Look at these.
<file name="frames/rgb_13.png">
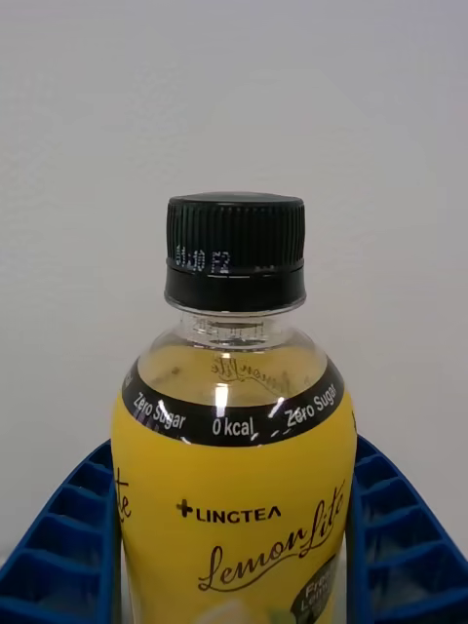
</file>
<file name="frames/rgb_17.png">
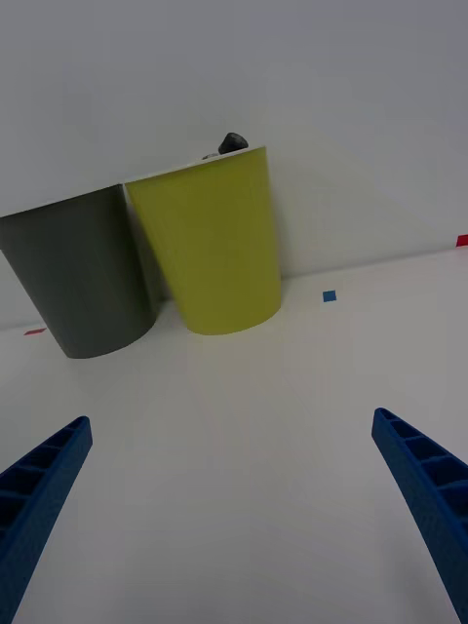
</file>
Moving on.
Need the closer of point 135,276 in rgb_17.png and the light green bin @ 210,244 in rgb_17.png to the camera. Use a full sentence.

Comparing how far point 135,276 in rgb_17.png and the light green bin @ 210,244 in rgb_17.png are from the camera, the nearer is the light green bin @ 210,244 in rgb_17.png.

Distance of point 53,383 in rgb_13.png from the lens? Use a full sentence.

The distance between the lens and point 53,383 in rgb_13.png is 25.2cm.

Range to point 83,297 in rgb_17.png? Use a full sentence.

The depth of point 83,297 in rgb_17.png is 53.3cm.

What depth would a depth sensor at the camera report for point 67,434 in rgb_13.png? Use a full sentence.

From the lens, point 67,434 in rgb_13.png is about 25.8cm away.

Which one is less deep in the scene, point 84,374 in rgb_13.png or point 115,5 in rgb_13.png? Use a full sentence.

Between point 84,374 in rgb_13.png and point 115,5 in rgb_13.png, the lens is nearest to point 115,5 in rgb_13.png.

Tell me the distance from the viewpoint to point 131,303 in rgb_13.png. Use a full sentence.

Point 131,303 in rgb_13.png lies at roughly 23.7cm from the camera.

